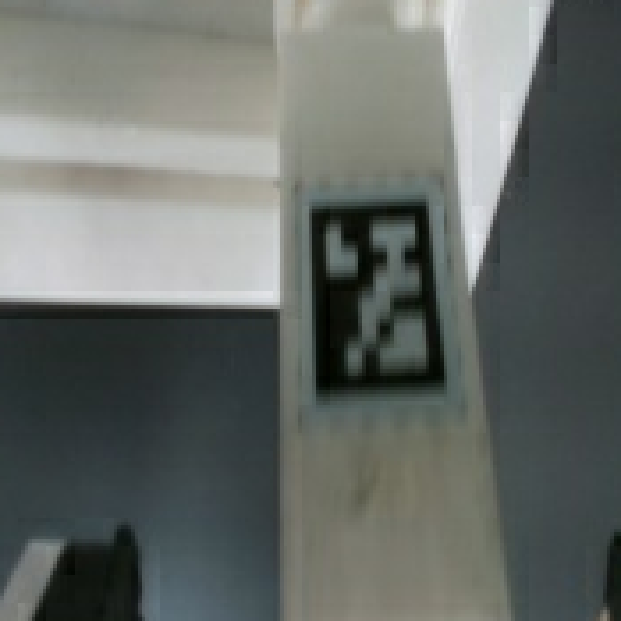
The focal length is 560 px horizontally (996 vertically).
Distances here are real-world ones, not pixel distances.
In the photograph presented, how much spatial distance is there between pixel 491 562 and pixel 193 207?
0.089m

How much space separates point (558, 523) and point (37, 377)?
23.6 centimetres

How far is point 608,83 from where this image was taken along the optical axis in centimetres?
17.1

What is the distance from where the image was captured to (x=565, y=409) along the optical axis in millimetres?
239

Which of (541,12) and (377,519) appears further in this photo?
(541,12)

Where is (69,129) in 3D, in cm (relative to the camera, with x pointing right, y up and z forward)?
(-5.4, 2.3, 12.7)

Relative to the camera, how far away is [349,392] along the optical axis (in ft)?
0.276

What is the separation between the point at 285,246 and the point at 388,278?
0.056 ft

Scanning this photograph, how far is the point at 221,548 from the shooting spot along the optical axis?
25.7cm

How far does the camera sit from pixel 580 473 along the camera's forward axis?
260 mm

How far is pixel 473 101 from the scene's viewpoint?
13.3cm

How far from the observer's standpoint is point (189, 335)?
0.200 meters

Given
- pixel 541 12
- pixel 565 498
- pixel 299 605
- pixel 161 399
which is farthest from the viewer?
pixel 565 498

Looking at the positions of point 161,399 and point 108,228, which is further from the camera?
point 161,399

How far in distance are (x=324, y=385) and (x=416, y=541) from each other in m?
0.018

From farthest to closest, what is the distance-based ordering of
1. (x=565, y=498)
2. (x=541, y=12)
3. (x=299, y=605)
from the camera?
(x=565, y=498), (x=541, y=12), (x=299, y=605)

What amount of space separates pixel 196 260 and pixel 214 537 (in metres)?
0.125

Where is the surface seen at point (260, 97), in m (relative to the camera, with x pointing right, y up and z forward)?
(-0.012, 0.030, 0.139)

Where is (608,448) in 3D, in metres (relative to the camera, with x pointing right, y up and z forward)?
(0.137, -0.036, 0.254)

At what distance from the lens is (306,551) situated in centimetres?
7.8

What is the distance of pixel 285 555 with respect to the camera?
7.9 centimetres

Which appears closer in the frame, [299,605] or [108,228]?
[299,605]
